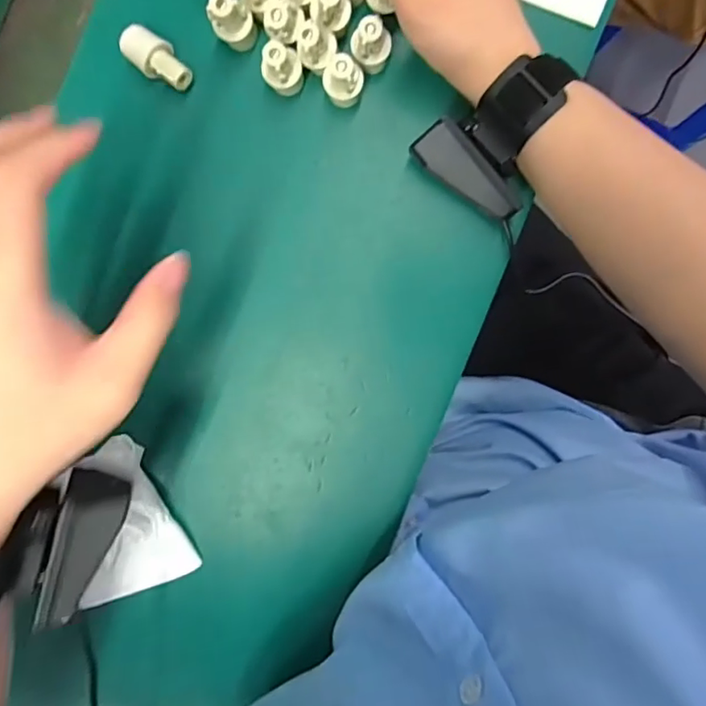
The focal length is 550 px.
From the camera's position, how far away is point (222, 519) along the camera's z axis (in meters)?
0.377

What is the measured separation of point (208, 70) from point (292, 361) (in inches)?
7.61

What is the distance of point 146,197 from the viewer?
0.348 metres

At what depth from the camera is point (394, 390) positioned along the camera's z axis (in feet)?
1.174

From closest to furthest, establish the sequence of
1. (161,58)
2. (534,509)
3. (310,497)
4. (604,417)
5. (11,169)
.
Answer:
(11,169) → (534,509) → (161,58) → (310,497) → (604,417)

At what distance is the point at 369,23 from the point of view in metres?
0.287

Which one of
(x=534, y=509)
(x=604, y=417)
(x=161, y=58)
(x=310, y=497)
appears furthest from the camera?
(x=604, y=417)

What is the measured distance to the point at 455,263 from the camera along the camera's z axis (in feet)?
1.129

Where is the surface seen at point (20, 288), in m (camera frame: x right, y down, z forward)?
(-0.121, -0.025, 0.204)

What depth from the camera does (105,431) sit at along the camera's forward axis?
0.231 meters

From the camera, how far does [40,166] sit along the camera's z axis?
0.203 m

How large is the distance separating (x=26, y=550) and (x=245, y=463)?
13.9 centimetres

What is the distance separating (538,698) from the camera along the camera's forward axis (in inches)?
7.87

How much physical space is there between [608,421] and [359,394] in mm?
201

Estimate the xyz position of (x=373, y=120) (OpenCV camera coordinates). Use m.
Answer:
(0.014, -0.150, 0.336)

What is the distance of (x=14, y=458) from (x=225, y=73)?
0.250m

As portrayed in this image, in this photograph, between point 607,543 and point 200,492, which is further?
point 200,492

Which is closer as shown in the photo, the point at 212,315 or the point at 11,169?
the point at 11,169

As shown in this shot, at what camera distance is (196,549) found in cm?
37.8

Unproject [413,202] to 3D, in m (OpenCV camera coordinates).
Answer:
(0.039, -0.098, 0.342)

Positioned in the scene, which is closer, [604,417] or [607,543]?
[607,543]

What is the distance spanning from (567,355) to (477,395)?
0.266 ft

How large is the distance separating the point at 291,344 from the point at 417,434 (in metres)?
0.100
